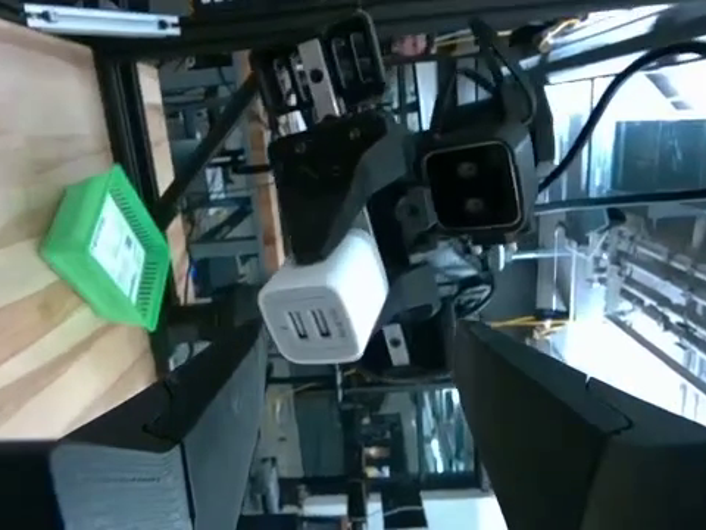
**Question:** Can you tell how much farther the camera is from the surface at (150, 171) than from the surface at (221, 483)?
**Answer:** 54.6 centimeters.

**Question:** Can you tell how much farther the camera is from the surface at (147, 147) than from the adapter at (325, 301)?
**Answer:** 47.7 centimeters.

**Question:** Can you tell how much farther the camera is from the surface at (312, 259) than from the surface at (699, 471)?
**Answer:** 10.6 centimeters.

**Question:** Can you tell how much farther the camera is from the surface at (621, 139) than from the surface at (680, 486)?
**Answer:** 288.7 centimeters.

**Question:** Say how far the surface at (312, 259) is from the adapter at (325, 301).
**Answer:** 1.7 centimeters.

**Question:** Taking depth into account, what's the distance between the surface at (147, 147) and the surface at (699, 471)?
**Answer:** 67.3 centimeters.

